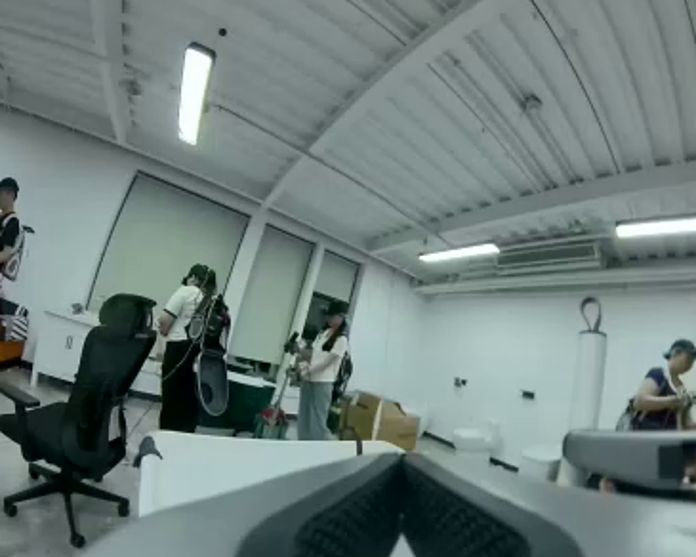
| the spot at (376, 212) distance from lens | 3.61 m |
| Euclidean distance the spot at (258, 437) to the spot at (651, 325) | 4.25 m |
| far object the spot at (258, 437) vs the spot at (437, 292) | The spot at (437, 292) |
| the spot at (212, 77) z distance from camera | 2.01 m |
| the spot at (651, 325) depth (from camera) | 2.10 m |
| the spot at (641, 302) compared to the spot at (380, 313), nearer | The spot at (641, 302) |
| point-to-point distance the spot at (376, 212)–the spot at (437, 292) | 1.98 m |
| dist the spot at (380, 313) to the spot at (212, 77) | 3.82 m |
